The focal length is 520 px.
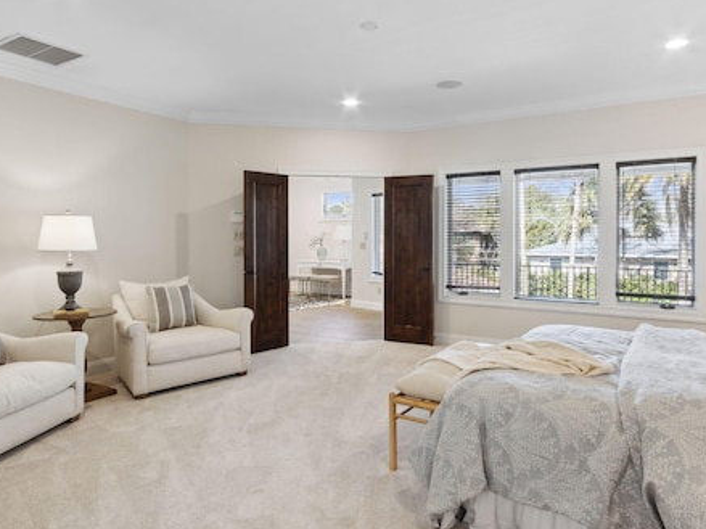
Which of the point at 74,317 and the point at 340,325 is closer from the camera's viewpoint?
the point at 74,317

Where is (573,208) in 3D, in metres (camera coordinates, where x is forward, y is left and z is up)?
(5.57, -2.36, 0.61)

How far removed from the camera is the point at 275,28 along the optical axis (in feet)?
11.5

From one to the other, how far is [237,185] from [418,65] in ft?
8.84

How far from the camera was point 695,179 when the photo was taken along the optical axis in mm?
4882

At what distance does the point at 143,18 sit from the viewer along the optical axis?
3.32m

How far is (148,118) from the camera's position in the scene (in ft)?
17.8

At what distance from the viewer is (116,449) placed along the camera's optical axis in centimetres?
326

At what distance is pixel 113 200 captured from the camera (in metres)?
5.10

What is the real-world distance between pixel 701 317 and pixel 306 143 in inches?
178

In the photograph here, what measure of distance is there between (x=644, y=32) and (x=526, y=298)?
3.03 m

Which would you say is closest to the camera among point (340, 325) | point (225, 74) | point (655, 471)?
point (655, 471)

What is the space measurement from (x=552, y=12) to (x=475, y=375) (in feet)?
7.80

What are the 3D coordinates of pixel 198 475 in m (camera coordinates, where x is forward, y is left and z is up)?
(2.91, 0.86, -1.16)

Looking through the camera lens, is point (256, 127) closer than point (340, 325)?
Yes

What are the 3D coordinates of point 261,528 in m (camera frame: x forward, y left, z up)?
(2.40, 0.42, -1.19)

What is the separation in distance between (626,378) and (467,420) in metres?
0.71

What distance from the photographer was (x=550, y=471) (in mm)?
2118

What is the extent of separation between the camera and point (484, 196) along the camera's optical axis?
238 inches

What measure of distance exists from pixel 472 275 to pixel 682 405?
4.27m

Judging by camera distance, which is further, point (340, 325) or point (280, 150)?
point (340, 325)

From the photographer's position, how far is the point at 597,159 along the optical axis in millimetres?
5343

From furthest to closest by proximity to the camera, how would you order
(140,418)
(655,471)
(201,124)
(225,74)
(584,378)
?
(201,124), (225,74), (140,418), (584,378), (655,471)
